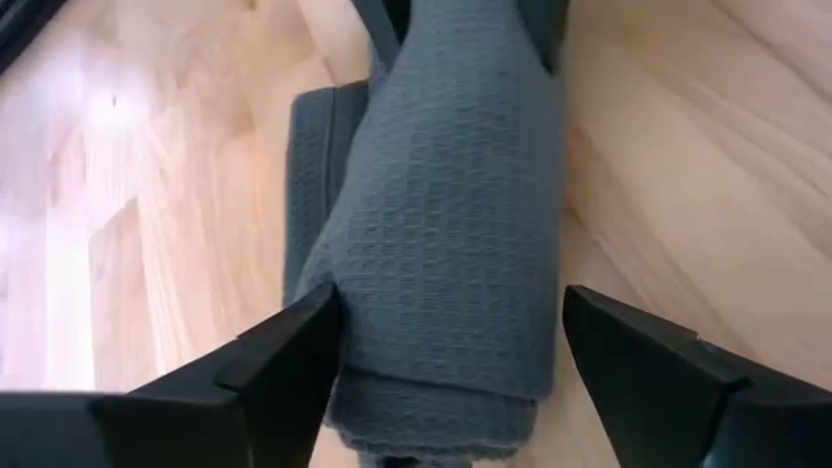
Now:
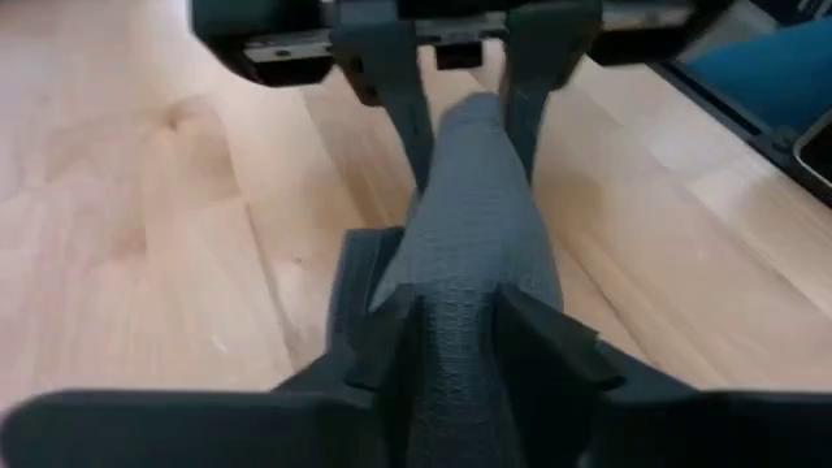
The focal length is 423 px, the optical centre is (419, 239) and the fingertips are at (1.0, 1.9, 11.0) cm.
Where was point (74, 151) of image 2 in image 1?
[191, 55]
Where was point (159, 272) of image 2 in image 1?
[266, 140]
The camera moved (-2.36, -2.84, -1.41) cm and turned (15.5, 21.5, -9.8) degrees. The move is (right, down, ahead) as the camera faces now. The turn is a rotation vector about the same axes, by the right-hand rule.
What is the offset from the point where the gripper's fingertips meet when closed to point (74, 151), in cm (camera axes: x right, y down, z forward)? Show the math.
In image 1: (191, 55)
Lens distortion: small
Without the rotation = (191, 55) rotated by (-15.5, -21.5, 9.8) degrees = (2, 88)
Disparity in x = 2 - 74 = -72 px
Pixels from centre = 2 - 419 = -417 px
Depth = (focal length * move right - pixels from centre * move ahead) / disparity = (423 * (-2.36) - (-417) * (-1.41)) / (-72) = (-998.28 - 587.97) / (-72) = -1586.25 / (-72) = 22.0 cm
Right of the camera ≈ -18.2 cm
Down from the camera ≈ -4.6 cm
From the fingertips = (right, down, depth) - fingertips = (-18.2, -4.6, 22.0) - (1.0, 1.9, 11.0) = (-19.2, -6.5, 11.0) cm
If I closed now, would that point be between the fingertips? no
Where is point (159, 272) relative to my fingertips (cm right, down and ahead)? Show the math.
In image 1: (266, 140)
Lens distortion: small
Without the rotation = (266, 140) rotated by (-15.5, -21.5, 9.8) degrees = (73, 203)
Disparity in x = 73 - 159 = -86 px
Pixels from centre = 73 - 419 = -346 px
Depth = (focal length * move right - pixels from centre * move ahead) / disparity = (423 * (-2.36) - (-346) * (-1.41)) / (-86) = (-998.28 - 487.86) / (-86) = -1486.14 / (-86) = 17.3 cm
Right of the camera ≈ -10.8 cm
Down from the camera ≈ 1.4 cm
From the fingertips = (right, down, depth) - fingertips = (-10.8, 1.4, 17.3) - (1.0, 1.9, 11.0) = (-11.8, -0.5, 6.3) cm
If I closed now, would that point be between the fingertips? no
